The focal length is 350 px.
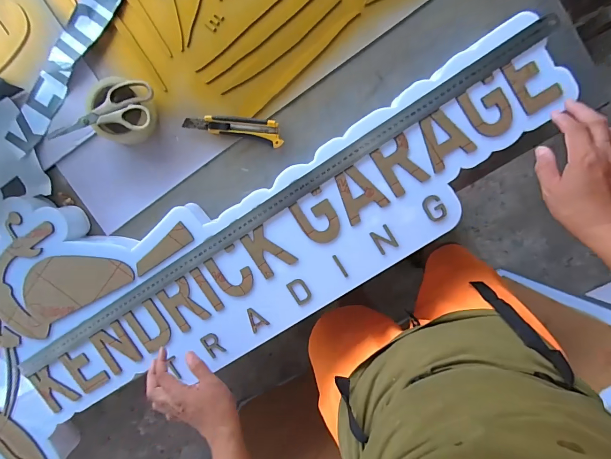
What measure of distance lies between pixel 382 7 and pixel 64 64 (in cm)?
55.2

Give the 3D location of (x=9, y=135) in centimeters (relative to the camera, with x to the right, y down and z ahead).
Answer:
(-54.0, -17.1, 59.7)

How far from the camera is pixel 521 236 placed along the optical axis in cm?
136.3

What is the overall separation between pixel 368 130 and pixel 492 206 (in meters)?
1.02

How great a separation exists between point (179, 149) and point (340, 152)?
0.29m

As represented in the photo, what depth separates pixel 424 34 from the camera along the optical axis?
0.57 metres

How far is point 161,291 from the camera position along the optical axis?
1.882ft

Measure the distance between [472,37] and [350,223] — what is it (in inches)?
13.83

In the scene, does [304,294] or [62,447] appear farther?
[62,447]

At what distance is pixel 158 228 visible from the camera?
1.814 ft

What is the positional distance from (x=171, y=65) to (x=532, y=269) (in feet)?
4.61

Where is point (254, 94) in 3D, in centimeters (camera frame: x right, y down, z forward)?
(-8.9, -23.2, 58.8)

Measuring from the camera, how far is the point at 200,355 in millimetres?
585

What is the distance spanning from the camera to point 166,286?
0.57m

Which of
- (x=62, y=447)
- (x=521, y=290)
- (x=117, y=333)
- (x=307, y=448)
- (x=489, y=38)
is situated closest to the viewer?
(x=489, y=38)

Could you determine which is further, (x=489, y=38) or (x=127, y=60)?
(x=127, y=60)

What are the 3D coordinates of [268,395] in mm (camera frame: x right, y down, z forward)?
(-152, 672, 1395)

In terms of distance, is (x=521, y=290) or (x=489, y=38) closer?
(x=489, y=38)

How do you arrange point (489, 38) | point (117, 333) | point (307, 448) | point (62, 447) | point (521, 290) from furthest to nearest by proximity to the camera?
point (521, 290) > point (307, 448) > point (62, 447) > point (117, 333) > point (489, 38)

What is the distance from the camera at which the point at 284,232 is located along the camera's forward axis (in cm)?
55.9

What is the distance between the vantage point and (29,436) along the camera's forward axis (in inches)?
23.87

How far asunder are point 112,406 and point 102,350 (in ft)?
3.36

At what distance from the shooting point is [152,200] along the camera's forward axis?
2.064ft
